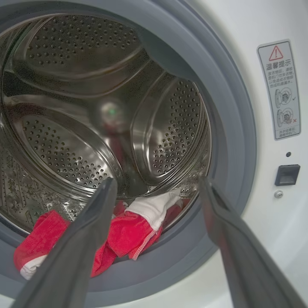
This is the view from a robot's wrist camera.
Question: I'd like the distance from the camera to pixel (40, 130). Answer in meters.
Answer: About 0.468 meters.

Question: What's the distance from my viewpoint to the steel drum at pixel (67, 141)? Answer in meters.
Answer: Approximately 0.492 meters.

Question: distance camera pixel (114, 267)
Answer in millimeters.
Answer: Depth: 276 millimeters.

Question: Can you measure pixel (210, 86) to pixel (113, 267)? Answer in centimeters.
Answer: Around 25.0 centimeters.

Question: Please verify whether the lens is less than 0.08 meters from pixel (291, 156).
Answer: No

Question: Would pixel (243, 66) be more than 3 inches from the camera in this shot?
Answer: Yes

